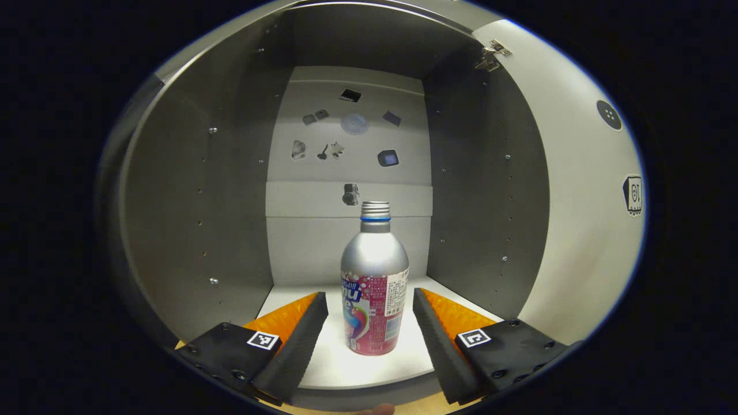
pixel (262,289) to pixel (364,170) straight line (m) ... 0.327
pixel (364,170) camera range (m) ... 0.370
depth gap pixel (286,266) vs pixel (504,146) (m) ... 0.138
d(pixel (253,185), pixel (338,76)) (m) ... 0.369
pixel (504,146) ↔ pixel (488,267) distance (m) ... 0.207
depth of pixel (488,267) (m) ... 0.228
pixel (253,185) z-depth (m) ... 0.256
